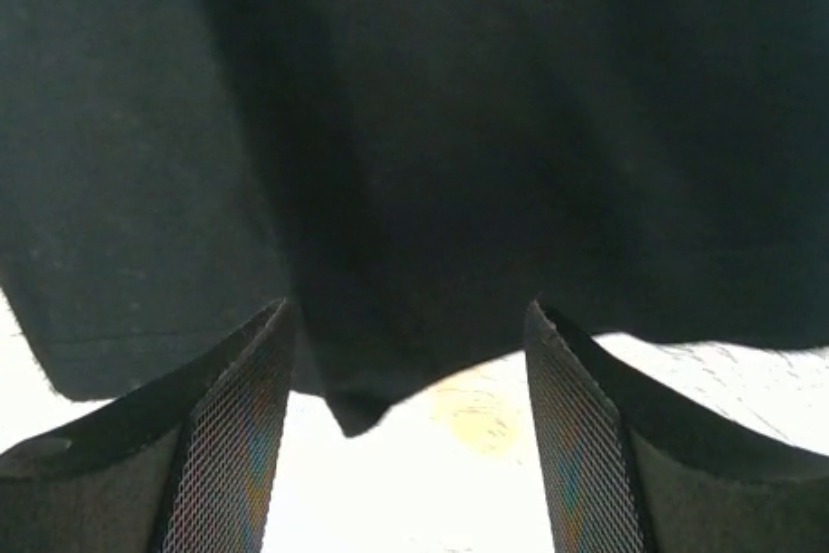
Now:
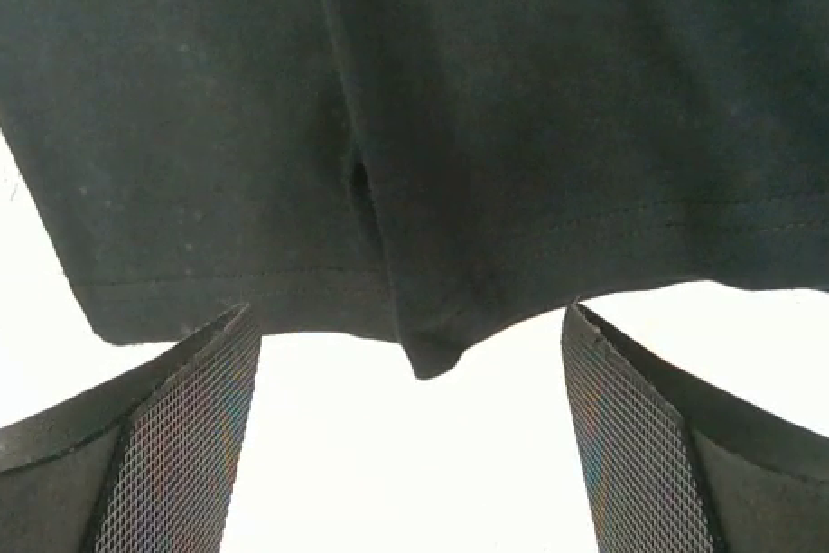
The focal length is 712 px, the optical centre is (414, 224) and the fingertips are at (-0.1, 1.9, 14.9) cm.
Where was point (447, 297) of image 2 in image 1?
[369, 354]
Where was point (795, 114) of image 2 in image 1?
[690, 171]
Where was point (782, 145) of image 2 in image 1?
[680, 200]
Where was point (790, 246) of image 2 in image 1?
[695, 298]
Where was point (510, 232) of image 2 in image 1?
[430, 286]
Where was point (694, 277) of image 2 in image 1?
[609, 329]
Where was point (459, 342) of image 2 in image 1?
[384, 398]
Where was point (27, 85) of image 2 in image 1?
out of view
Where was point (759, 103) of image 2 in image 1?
[654, 160]
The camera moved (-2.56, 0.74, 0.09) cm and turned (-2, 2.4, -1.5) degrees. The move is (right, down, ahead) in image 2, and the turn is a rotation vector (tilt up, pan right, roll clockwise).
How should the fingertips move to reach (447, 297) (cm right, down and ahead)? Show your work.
In image 1: (369, 354)
Lens distortion: small
With the camera's turn undone = (369, 354) rotated by (2, -2.4, 1.5) degrees = (336, 327)
Disparity in x = 336 - 447 = -111 px
Pixels from centre = 336 - 414 = -78 px
Depth = (focal length * move right - pixels from centre * move ahead) / disparity = (712 * (-2.56) - (-78) * 0.09) / (-111) = (-1822.72 - (-7.02)) / (-111) = -1815.7 / (-111) = 16.4 cm
Right of the camera = (x - centre x) * depth / focal length = (447 - 414) * 16.4 / 712 = 0.8 cm
Down from the camera = (y - centre y) * depth / focal length = (297 - 224) * 16.4 / 712 = 1.7 cm
Offset = (right, down, depth) - fingertips = (0.8, 1.7, 16.4) - (-0.1, 1.9, 14.9) = (0.9, -0.2, 1.5) cm
Is that point where the fingertips would close? maybe
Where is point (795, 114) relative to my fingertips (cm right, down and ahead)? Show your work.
In image 1: (690, 171)
Lens distortion: small
With the camera's turn undone = (690, 171) rotated by (2, -2.4, 1.5) degrees = (659, 154)
Disparity in x = 659 - 795 = -136 px
Pixels from centre = 659 - 414 = 245 px
Depth = (focal length * move right - pixels from centre * move ahead) / disparity = (712 * (-2.56) - 245 * 0.09) / (-136) = (-1822.72 - 22.05) / (-136) = -1844.77 / (-136) = 13.6 cm
Right of the camera = (x - centre x) * depth / focal length = (795 - 414) * 13.6 / 712 = 7.3 cm
Down from the camera = (y - centre y) * depth / focal length = (114 - 224) * 13.6 / 712 = -2.1 cm
Offset = (right, down, depth) - fingertips = (7.3, -2.1, 13.6) - (-0.1, 1.9, 14.9) = (7.4, -4.0, -1.3) cm
Is that point where the fingertips would close? no
